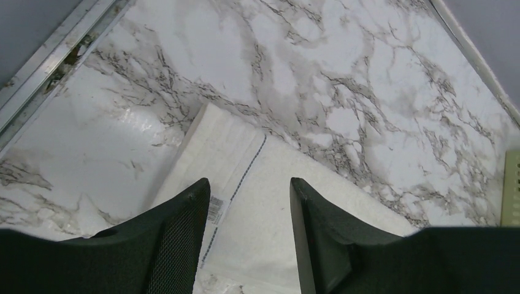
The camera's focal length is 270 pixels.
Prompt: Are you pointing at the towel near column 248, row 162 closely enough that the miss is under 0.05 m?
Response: no

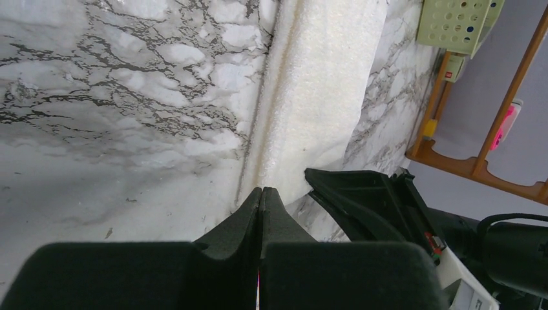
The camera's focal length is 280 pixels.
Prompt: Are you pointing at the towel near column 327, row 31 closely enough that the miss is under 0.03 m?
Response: no

